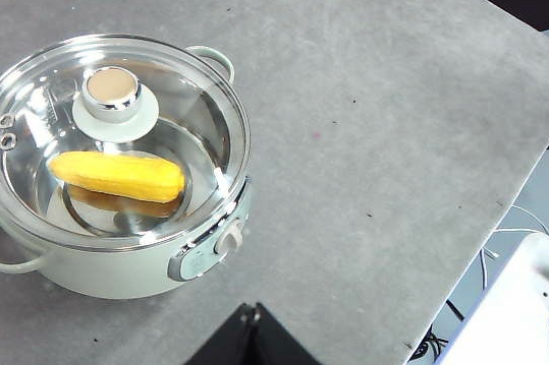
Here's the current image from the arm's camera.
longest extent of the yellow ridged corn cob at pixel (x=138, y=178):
13.1 cm
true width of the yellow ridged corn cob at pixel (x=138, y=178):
4.0 cm
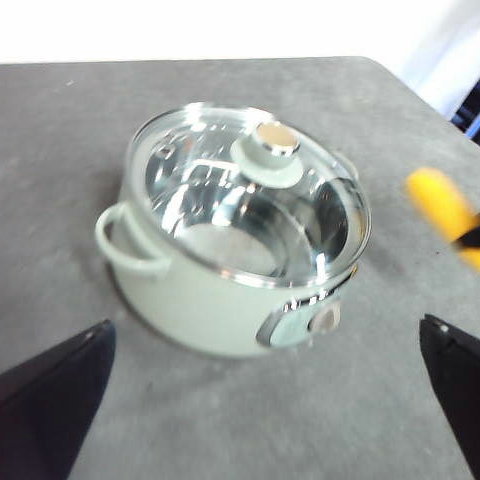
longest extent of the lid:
23.4 cm
